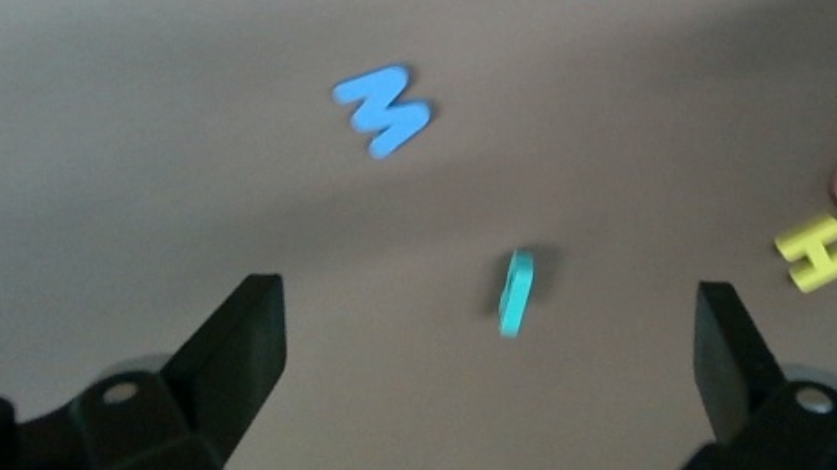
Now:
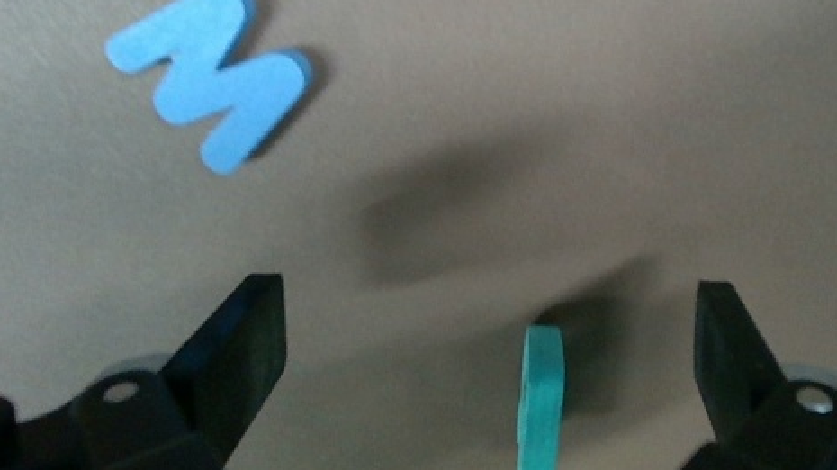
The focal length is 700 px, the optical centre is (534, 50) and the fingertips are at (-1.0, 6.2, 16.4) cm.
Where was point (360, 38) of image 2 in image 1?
[457, 98]
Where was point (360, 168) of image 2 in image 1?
[445, 162]
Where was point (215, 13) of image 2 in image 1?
[391, 80]
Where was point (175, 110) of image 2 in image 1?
[361, 125]
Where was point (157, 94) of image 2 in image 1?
[353, 116]
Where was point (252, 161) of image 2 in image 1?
[393, 153]
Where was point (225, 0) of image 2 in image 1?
[398, 75]
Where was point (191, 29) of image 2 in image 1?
[378, 86]
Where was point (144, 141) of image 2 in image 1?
[339, 136]
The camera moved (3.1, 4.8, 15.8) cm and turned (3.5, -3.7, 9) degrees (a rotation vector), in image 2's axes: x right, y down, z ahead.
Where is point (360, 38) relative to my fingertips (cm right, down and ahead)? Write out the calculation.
Match in image 1: (457, 98)
Lens distortion: small
With the camera's turn undone = (457, 98) rotated by (-3.5, 3.7, -9) degrees = (514, 149)
Shift in x = 514 - 360 = 154 px
Pixels from centre = 514 - 534 = -20 px
Depth = (focal length · move right - pixels from centre · move ahead) / shift = (700 · 3.1 - (-20) · 15.8) / 154 = (2170 - (-316)) / 154 = 2486 / 154 = 16.1 cm
Right of the camera = (x - centre x) · depth / focal length = (360 - 534) · 16.1 / 700 = -4.0 cm
Down from the camera = (y - centre y) · depth / focal length = (38 - 50) · 16.1 / 700 = -0.3 cm
From the fingertips = (right, down, depth) - fingertips = (-4.0, -0.3, 16.1) - (-1.0, 6.2, 16.4) = (-3.0, -6.5, -0.3) cm
Between the fingers? no
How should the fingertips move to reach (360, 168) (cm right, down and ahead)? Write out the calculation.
Match in image 1: (445, 162)
Lens distortion: small
With the camera's turn undone = (445, 162) rotated by (-3.5, 3.7, -9) degrees = (512, 215)
Shift in x = 512 - 360 = 152 px
Pixels from centre = 512 - 534 = -22 px
Depth = (focal length · move right - pixels from centre · move ahead) / shift = (700 · 3.1 - (-22) · 15.8) / 152 = (2170 - (-347.6)) / 152 = 2517.6 / 152 = 16.6 cm
Right of the camera = (x - centre x) · depth / focal length = (360 - 534) · 16.6 / 700 = -4.1 cm
Down from the camera = (y - centre y) · depth / focal length = (168 - 50) · 16.6 / 700 = 2.8 cm
From the fingertips = (right, down, depth) - fingertips = (-4.1, 2.8, 16.6) - (-1.0, 6.2, 16.4) = (-3.1, -3.4, 0.2) cm
Between the fingers? no
